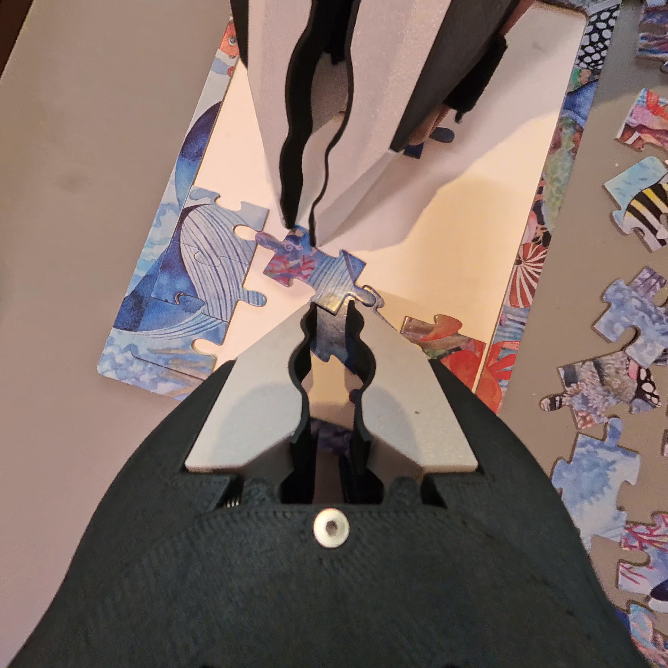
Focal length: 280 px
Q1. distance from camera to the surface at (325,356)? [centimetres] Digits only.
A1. 15.5

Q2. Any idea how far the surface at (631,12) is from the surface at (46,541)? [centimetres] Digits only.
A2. 44.5

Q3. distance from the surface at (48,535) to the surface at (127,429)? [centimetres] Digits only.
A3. 6.9

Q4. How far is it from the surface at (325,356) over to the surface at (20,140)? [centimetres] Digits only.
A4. 21.8

